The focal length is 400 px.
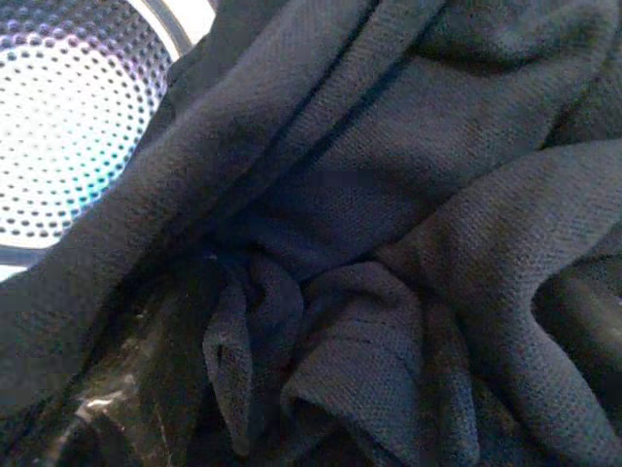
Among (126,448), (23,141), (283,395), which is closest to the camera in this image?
(126,448)

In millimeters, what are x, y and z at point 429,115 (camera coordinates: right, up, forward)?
(21, 22, 73)

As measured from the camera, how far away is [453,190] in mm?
77

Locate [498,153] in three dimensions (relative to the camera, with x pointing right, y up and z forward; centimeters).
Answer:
(3.2, 1.5, 7.0)

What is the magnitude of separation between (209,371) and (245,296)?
20 mm

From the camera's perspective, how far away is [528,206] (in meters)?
0.060

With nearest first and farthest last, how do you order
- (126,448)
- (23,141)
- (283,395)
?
1. (126,448)
2. (283,395)
3. (23,141)

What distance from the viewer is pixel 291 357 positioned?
0.090 metres

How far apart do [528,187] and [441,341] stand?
0.031 metres

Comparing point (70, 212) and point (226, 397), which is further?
point (70, 212)

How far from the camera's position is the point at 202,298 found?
0.079m

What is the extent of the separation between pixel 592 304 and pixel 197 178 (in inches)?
2.63

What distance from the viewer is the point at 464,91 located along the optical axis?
0.072 meters

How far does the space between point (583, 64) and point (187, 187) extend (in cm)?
7.3

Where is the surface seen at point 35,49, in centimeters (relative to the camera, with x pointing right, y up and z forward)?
(-30.2, 19.8, 41.7)

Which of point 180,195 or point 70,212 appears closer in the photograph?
point 180,195

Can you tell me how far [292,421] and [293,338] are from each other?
0.018m

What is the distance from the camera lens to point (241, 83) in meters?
0.060

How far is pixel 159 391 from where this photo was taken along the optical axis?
6.0cm

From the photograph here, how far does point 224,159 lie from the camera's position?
61 millimetres

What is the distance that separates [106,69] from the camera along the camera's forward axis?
436 mm

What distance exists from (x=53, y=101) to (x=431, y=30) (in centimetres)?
49.3
